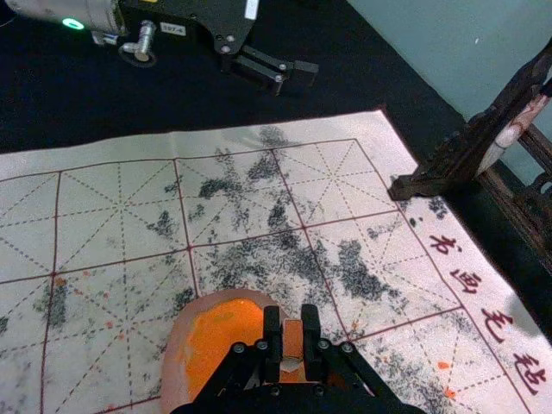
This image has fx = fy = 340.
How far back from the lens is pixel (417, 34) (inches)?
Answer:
It's about 18.4 inches away.
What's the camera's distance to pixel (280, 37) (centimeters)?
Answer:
That's 49.0 centimeters.
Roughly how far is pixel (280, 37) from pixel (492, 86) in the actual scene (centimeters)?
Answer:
~28.3 centimeters
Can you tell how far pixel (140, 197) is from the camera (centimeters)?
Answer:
It's roughly 29.5 centimeters from the lens.
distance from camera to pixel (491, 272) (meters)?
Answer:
That's 0.287 meters.
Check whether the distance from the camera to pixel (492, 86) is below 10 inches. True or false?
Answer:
false
